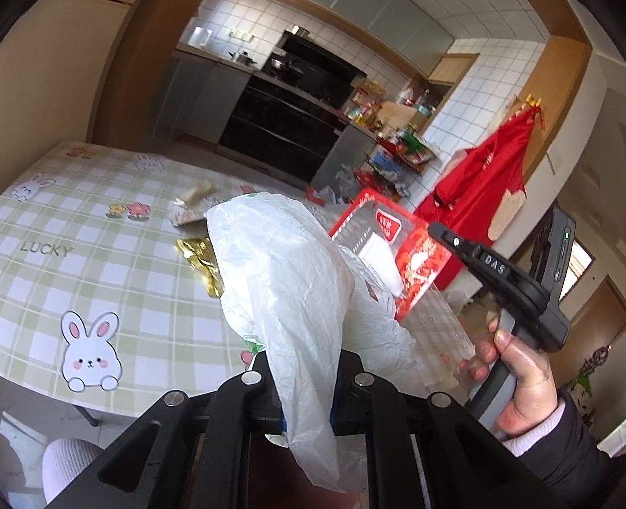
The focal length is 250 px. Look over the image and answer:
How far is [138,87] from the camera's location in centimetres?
56.5

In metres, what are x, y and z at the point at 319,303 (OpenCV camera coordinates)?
(0.002, 0.018, 0.092)

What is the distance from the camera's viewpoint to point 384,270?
29.9cm

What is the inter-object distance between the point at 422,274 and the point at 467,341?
0.617 m

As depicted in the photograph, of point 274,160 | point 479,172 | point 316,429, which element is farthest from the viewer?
point 274,160

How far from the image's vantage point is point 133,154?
47.1cm

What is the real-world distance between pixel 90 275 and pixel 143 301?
0.086 metres

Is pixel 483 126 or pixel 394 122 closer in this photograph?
pixel 483 126

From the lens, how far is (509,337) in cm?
17.1

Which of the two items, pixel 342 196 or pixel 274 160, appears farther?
pixel 274 160

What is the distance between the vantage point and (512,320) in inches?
7.05

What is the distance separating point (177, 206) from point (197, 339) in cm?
28.0

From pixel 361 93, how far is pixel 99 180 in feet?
8.473

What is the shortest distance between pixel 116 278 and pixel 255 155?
6.737ft

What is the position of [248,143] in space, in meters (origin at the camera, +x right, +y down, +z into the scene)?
(-0.551, -0.969, 1.992)

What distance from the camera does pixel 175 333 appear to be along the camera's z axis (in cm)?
25.3

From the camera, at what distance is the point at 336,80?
6.813ft

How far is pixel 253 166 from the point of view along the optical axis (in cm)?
211.1

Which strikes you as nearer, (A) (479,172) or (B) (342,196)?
(A) (479,172)

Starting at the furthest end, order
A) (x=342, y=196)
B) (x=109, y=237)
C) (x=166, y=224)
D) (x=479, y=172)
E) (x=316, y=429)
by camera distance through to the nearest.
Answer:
(x=342, y=196) > (x=479, y=172) > (x=166, y=224) > (x=109, y=237) > (x=316, y=429)

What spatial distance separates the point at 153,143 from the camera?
48.03 inches

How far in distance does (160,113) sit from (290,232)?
4.943ft

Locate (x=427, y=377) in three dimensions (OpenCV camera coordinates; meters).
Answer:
(0.237, 0.248, 0.433)
